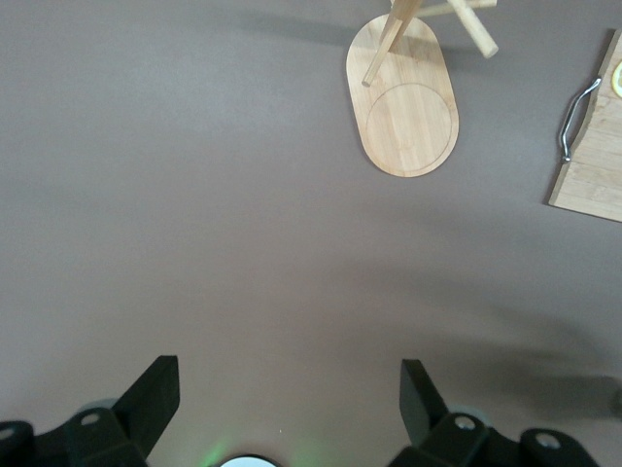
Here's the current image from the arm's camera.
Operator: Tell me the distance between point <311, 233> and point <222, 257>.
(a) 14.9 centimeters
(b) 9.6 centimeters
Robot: a
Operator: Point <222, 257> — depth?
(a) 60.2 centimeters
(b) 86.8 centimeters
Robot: a
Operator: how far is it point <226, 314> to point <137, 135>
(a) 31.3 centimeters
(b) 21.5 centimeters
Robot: a
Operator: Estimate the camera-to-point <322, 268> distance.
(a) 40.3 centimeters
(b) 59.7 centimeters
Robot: b
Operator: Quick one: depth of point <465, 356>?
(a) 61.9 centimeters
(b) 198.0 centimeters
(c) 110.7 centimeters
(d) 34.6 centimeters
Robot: a
